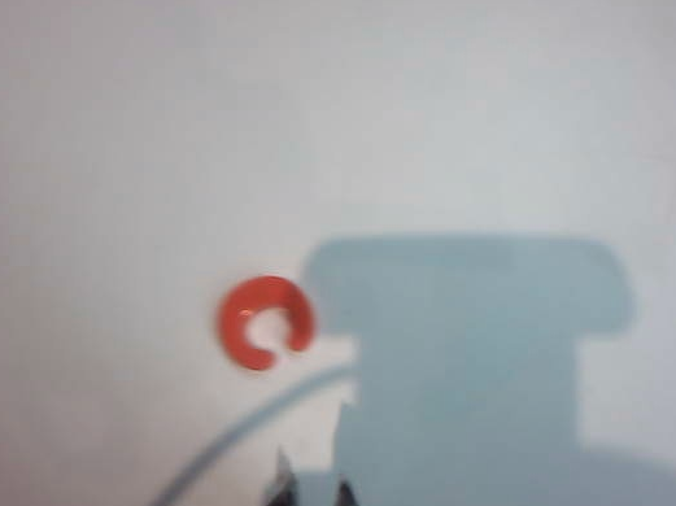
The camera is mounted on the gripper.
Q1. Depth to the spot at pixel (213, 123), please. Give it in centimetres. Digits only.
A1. 16.2

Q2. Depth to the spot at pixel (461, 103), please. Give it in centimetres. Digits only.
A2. 15.5

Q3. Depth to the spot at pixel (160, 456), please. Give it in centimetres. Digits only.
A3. 14.7

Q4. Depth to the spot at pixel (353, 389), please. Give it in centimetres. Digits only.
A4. 14.5

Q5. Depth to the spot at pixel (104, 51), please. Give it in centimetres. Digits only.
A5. 17.0

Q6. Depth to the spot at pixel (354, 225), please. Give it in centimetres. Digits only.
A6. 15.3

